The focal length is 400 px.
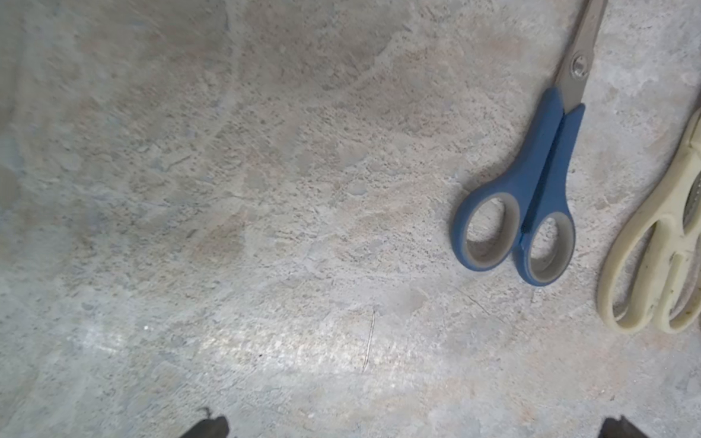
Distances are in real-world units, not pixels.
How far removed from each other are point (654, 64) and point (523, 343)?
0.463 feet

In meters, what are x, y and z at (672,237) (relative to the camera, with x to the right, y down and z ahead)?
(0.168, 0.009, 0.183)

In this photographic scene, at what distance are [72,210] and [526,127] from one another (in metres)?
0.16

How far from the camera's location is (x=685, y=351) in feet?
0.75

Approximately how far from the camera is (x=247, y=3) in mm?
126

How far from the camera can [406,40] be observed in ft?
0.45

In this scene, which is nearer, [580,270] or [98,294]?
[98,294]

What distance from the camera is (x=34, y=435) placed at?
14.6cm

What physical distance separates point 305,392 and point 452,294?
70 mm

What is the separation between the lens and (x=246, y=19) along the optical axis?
12.6 cm

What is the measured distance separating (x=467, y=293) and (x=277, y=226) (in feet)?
0.29

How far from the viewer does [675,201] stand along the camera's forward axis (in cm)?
17.9

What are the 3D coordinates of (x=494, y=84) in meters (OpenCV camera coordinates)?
(0.057, -0.050, 0.150)

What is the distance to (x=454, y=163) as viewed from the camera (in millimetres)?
155

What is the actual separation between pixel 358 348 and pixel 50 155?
0.12m

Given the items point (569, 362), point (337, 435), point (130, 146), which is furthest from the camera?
point (569, 362)

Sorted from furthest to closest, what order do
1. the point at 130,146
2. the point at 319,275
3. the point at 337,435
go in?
the point at 337,435 → the point at 319,275 → the point at 130,146

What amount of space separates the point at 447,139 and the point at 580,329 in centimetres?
12.9

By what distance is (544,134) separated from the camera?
0.15 metres

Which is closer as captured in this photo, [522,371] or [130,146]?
[130,146]

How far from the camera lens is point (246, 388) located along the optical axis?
160 millimetres

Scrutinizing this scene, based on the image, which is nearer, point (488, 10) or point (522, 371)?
point (488, 10)

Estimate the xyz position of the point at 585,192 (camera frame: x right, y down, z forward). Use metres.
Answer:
(0.113, -0.011, 0.175)
